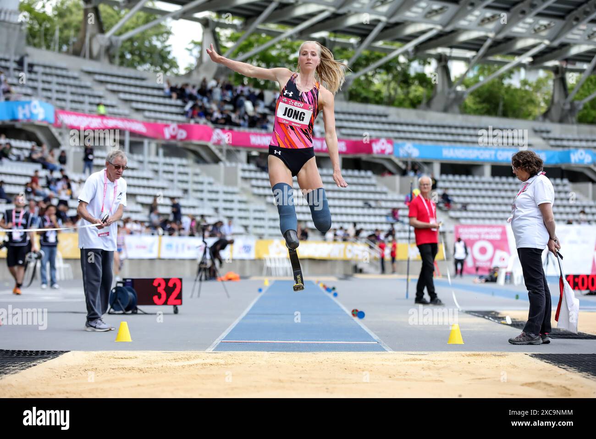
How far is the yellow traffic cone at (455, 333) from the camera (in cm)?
664.1
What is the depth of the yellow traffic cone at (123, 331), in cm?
659.0
